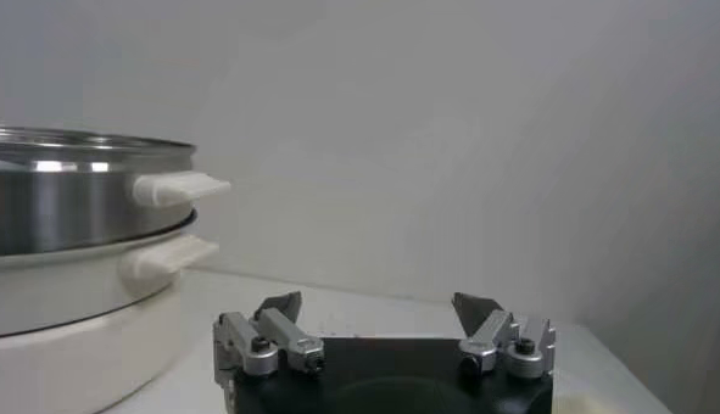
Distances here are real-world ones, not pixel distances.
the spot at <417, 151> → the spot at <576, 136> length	23 cm
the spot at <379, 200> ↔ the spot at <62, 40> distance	59 cm
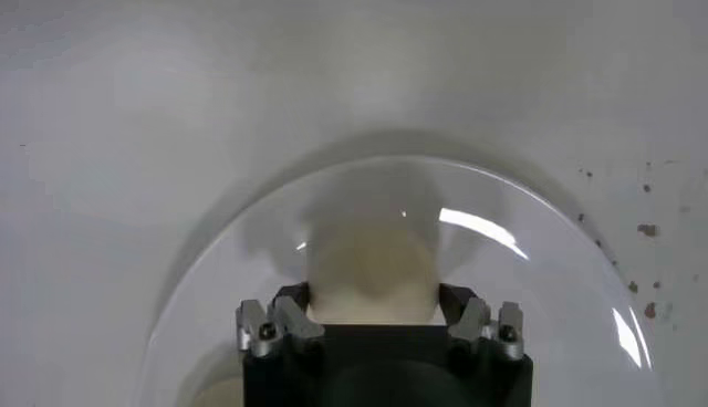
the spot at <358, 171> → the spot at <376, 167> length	1 cm
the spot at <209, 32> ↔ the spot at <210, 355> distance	21 cm
